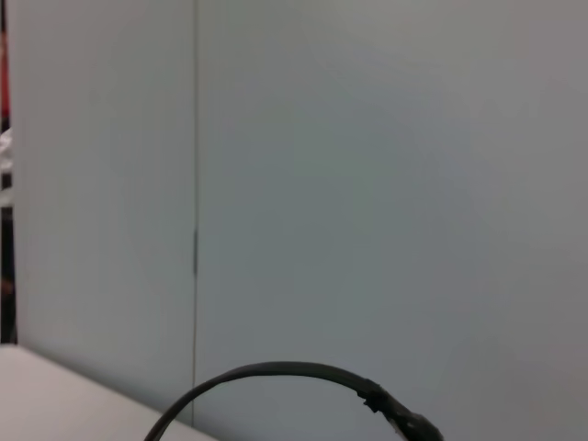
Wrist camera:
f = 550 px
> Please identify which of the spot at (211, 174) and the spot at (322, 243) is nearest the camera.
spot at (322, 243)
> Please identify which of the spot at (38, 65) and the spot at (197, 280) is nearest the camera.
spot at (197, 280)
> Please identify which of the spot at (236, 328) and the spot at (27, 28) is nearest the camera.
spot at (236, 328)
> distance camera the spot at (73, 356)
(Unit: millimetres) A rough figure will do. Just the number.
721
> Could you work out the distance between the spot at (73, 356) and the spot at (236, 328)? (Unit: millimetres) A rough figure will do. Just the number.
309
